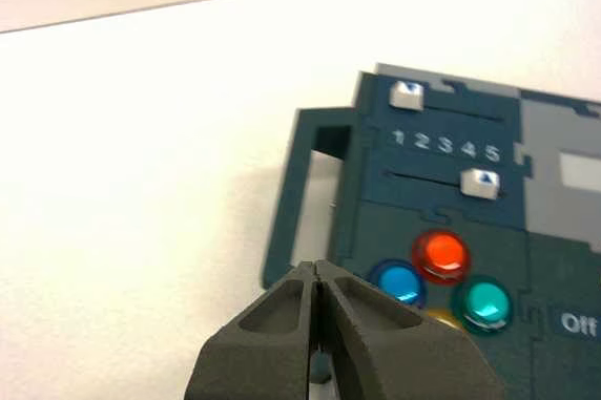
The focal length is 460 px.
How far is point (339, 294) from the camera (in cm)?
10.8
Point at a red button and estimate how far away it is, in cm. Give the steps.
Location: (441, 261)
Endpoints: (420, 236), (462, 278)
Size in pixels = √((462 - 420)² + (278 - 236)²) = 59 px
Real size ≈ 3.2 cm
Depth = focal length × real size / size in pixels = 460 × 3.2 / 59 = 24.9 cm
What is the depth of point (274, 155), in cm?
38.6
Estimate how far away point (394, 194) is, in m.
0.275
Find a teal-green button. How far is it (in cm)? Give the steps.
Location: (488, 306)
Endpoints: (467, 297), (509, 311)
Size in pixels = √((509 - 467)² + (311 - 297)²) = 44 px
Real size ≈ 2.3 cm
Depth = focal length × real size / size in pixels = 460 × 2.3 / 44 = 24.0 cm
